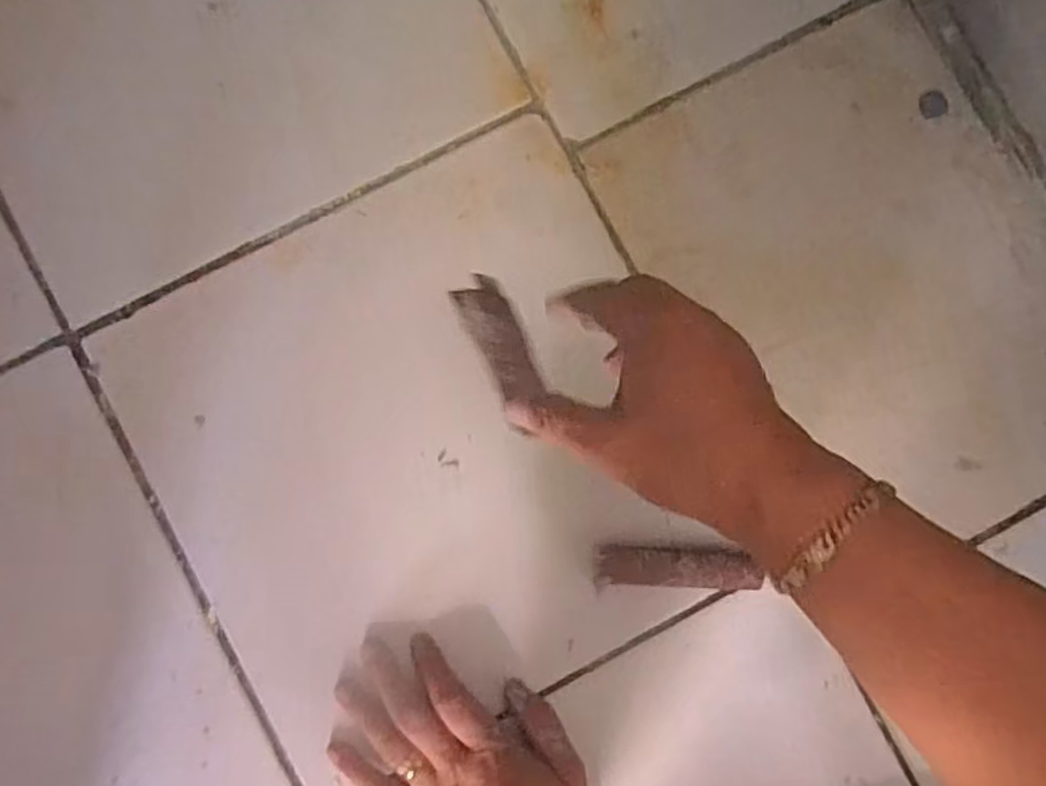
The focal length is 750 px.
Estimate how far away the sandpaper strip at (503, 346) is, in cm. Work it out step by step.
Endpoints: (474, 274), (534, 396)
Actual span ~ 7.3 cm
Apparent span = sqrt((534 - 474)**2 + (396 - 274)**2) = 136 px
Distance from the camera = focal length * actual span / apparent span = 750 * 7.3 / 136 = 40.3 cm
